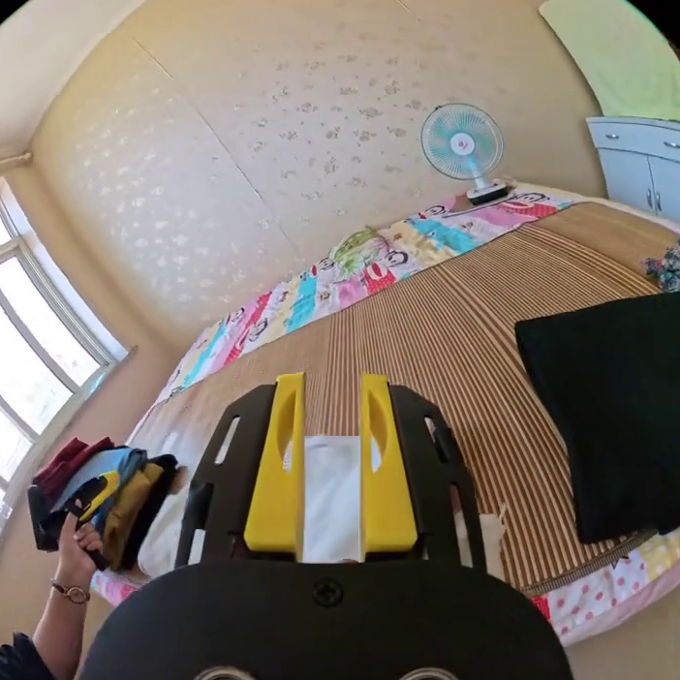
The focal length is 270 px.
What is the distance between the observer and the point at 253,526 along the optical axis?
54 mm

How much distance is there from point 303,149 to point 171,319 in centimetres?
149.7

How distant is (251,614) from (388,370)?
530mm

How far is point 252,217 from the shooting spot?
5.012 feet

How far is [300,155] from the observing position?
1.353 metres

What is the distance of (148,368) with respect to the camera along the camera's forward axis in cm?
173.2

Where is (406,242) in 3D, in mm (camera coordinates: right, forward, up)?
(298, 1185, 443)

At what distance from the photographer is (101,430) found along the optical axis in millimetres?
1225

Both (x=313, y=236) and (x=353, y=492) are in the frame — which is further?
(x=313, y=236)

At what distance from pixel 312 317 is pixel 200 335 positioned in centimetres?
124.1

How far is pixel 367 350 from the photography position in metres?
0.650

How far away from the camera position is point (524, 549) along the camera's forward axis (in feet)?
0.604

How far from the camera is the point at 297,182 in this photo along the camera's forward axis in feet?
4.688

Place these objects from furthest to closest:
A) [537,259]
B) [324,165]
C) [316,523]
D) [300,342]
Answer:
[324,165], [300,342], [537,259], [316,523]

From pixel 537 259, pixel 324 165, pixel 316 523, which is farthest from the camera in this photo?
pixel 324 165

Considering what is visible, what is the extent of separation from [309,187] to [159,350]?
1.623 m

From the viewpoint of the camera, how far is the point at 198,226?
1.540 m

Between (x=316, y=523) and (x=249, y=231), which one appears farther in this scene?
(x=249, y=231)

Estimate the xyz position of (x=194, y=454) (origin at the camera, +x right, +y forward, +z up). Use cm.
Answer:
(-40.6, 63.9, -30.7)

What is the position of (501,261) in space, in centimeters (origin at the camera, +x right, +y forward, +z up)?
(44.0, 66.8, 22.8)

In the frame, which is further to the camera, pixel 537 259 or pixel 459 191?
pixel 459 191

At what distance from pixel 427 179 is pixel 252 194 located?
3.292ft

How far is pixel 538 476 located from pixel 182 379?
4.941 feet
